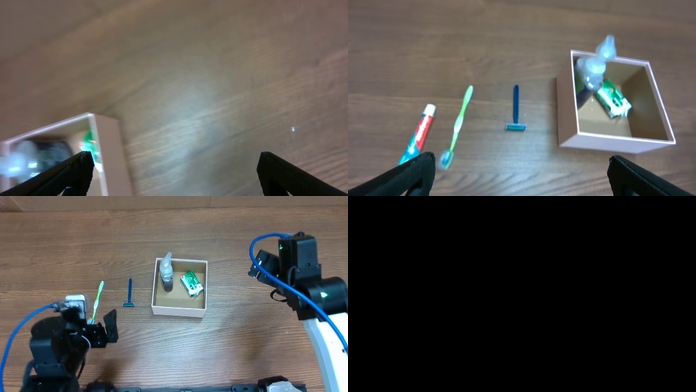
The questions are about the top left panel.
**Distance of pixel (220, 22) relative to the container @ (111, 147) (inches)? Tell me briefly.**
roughly 15.0 in

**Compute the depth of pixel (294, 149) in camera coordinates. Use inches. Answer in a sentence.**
The depth is 13.5 in.

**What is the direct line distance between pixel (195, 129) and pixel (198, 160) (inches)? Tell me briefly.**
Looks like 2.5 in.

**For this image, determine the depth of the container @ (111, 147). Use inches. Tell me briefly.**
About 13.6 in from the camera.

